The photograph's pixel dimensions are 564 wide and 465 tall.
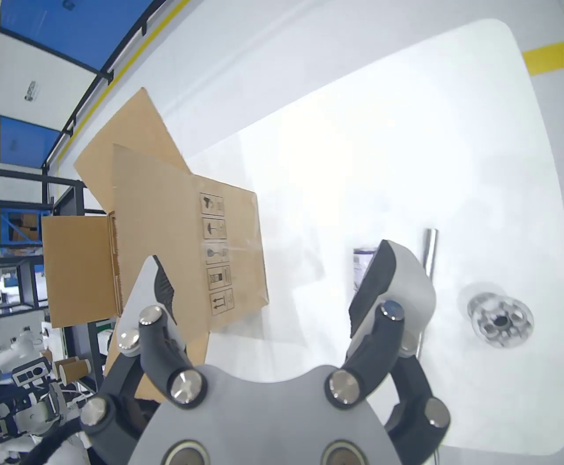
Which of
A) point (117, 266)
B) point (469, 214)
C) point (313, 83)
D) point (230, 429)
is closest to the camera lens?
point (230, 429)

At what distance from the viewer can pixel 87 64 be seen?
6.778 feet

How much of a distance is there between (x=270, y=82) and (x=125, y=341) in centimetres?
142.9

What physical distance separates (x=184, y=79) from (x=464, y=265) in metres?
2.074

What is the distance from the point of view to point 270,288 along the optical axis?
17.07 inches

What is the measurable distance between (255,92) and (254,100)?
47mm

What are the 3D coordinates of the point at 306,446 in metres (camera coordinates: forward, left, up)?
(0.045, -0.007, -0.048)

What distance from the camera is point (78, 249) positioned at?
42.9 centimetres

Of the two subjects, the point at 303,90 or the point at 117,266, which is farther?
the point at 303,90

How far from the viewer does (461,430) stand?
0.264 meters

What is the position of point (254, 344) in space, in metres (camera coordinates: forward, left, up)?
(0.457, 0.047, -0.246)

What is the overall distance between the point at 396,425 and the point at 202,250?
286 millimetres

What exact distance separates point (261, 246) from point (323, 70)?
1061 millimetres

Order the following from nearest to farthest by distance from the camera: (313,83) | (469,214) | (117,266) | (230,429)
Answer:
(230,429) → (469,214) → (117,266) → (313,83)

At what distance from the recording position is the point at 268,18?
3.961 feet

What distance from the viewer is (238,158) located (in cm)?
47.4

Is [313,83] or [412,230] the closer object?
[412,230]

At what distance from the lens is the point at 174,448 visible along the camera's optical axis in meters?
0.047

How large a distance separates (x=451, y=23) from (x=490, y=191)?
1.021 metres

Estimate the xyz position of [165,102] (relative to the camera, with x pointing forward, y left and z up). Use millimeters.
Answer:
(1741, 937, 1091)

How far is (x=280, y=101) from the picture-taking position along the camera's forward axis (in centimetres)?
115.1

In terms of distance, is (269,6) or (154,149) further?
(269,6)

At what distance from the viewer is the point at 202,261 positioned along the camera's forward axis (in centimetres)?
30.6
